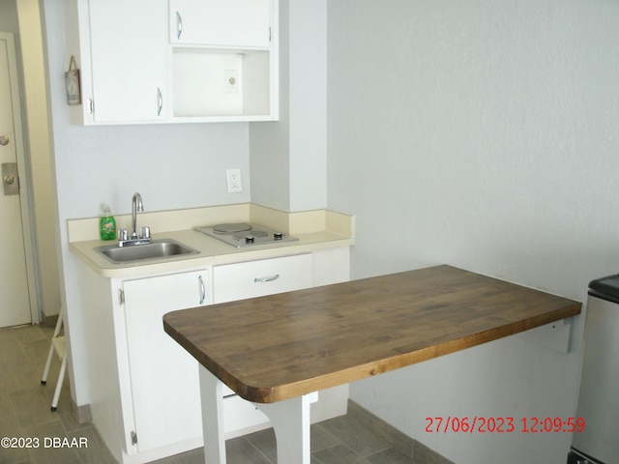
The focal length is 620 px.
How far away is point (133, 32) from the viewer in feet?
8.82

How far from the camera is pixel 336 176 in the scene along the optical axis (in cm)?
312

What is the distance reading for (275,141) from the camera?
3.19m

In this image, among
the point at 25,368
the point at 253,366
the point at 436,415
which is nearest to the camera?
the point at 253,366

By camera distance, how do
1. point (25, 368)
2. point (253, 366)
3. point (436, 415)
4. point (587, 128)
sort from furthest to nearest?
point (25, 368)
point (436, 415)
point (587, 128)
point (253, 366)

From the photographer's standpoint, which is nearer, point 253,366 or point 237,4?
point 253,366

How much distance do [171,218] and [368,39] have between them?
4.45ft

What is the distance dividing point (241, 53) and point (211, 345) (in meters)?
2.03

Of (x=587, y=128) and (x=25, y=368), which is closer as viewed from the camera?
(x=587, y=128)

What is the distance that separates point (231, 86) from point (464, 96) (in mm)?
1409

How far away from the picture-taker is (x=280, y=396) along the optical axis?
4.62 ft

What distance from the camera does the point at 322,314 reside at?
6.19 ft

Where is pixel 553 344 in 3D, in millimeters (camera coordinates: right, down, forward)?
(819, 378, 2070)

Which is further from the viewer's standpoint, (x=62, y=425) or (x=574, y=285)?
(x=62, y=425)

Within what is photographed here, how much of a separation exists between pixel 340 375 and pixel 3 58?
12.0 ft

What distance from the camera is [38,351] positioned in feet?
13.0

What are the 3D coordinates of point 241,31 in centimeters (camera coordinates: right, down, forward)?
(-33, -96, 294)

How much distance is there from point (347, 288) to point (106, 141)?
5.08 ft

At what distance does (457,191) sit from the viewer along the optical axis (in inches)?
95.3

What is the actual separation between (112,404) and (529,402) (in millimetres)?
1755

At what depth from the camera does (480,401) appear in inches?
94.8

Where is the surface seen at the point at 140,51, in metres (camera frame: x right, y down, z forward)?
(-0.74, -0.80, 2.72)

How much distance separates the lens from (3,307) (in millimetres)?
4336
